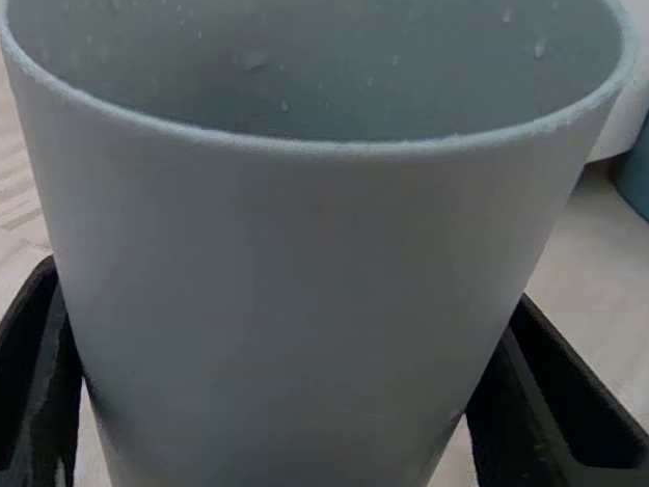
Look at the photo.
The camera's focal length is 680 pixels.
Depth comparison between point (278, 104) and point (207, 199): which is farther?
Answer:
Point (278, 104).
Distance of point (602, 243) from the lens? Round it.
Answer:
Roughly 27 centimetres.
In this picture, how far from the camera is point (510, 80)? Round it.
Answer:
Roughly 11 centimetres.
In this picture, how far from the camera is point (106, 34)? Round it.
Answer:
Roughly 10 centimetres.
